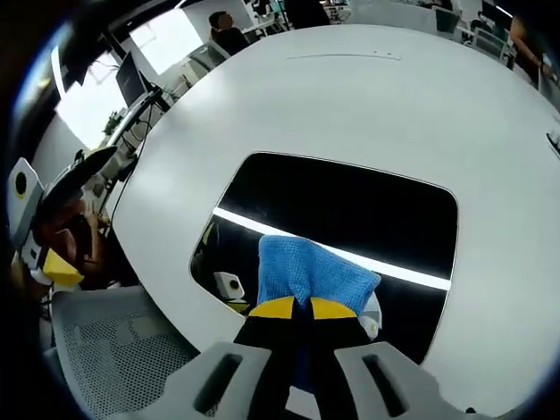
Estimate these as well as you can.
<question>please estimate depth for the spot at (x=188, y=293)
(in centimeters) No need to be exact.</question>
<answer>~17 cm</answer>
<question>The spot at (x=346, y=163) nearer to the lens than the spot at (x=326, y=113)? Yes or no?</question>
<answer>yes</answer>
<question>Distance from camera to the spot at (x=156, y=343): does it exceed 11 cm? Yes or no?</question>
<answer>yes</answer>
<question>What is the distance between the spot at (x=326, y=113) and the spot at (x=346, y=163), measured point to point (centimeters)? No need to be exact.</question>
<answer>~10 cm</answer>
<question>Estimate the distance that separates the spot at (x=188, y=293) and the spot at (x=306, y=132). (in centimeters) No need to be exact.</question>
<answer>~23 cm</answer>
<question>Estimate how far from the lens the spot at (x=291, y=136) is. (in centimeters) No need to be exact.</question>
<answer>~22 cm</answer>
